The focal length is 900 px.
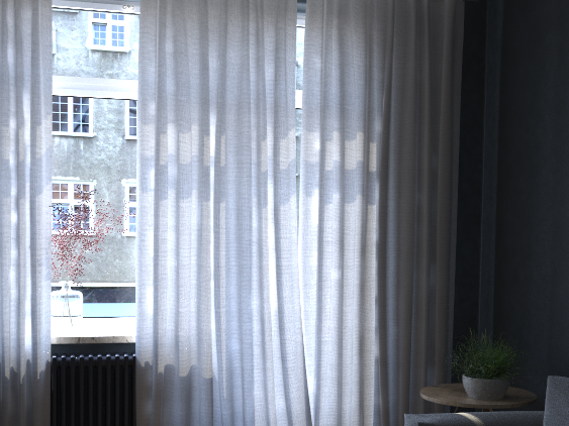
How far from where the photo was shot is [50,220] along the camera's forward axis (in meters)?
4.74

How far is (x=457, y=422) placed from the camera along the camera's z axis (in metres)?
3.97

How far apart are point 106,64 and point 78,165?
0.59 meters

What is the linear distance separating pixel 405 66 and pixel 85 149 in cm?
187

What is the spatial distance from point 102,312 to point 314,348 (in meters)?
1.23

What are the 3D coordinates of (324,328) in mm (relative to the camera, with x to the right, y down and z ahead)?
(226, 647, 4976)

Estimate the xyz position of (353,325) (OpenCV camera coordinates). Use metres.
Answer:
(0.39, 0.64, 5.06)

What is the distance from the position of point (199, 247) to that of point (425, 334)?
139 centimetres

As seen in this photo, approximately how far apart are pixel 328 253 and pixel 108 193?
1300 mm

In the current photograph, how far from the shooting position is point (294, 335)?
16.2ft

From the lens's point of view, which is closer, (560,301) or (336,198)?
(560,301)

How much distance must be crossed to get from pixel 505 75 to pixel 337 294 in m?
1.60

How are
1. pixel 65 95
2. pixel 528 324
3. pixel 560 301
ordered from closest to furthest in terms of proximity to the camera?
1. pixel 560 301
2. pixel 528 324
3. pixel 65 95

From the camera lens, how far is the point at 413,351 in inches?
202

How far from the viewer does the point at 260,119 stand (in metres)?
4.90

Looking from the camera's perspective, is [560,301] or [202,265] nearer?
[560,301]

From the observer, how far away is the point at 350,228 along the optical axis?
5.02 metres

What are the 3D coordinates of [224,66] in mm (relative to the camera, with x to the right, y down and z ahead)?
(-315, -781, 4881)

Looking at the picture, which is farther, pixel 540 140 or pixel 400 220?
pixel 400 220

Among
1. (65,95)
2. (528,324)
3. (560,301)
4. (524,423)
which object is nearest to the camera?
(524,423)

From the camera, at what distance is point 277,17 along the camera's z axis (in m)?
4.94

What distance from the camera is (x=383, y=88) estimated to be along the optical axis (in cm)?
511

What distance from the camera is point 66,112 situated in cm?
512
